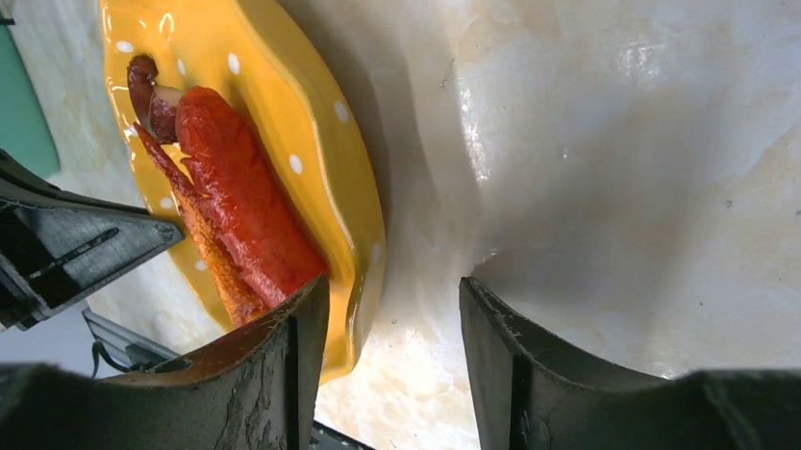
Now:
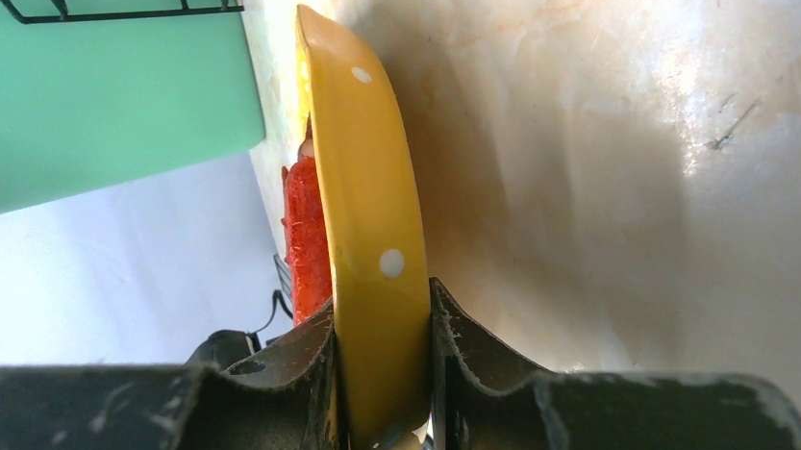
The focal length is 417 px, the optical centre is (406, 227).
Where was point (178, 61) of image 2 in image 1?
out of view
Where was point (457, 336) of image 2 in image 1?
on the gripper
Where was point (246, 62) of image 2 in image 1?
[29, 86]
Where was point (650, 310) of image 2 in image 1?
[437, 202]
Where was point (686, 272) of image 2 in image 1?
[450, 169]
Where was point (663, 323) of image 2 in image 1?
[446, 208]
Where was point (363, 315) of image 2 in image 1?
moved
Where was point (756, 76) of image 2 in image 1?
[456, 47]
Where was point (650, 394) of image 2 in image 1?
on the gripper
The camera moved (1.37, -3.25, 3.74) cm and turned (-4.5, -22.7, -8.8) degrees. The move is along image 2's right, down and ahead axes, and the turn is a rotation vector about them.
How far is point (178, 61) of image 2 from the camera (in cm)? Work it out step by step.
In image 1: out of view, so can't triangulate
Depth by eye ≈ 39.0 cm
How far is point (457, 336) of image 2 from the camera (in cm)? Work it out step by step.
In image 1: it moves with the camera, so can't triangulate
Depth by eye ≈ 9.2 cm
